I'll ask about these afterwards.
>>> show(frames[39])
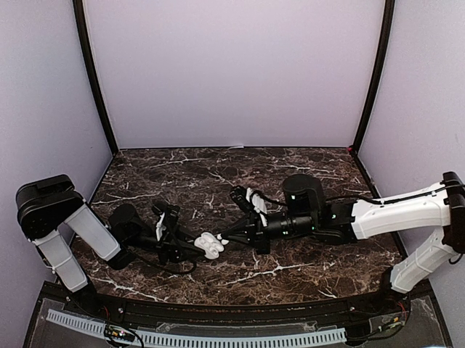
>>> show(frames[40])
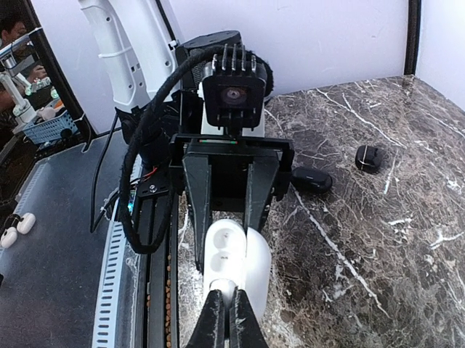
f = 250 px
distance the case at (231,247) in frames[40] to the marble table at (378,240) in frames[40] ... 248 mm.
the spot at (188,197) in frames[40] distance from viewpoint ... 168 mm.
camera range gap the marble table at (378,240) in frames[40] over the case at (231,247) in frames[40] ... 143 mm.
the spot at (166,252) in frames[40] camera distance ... 343 mm.
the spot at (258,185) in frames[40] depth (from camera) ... 168 mm.
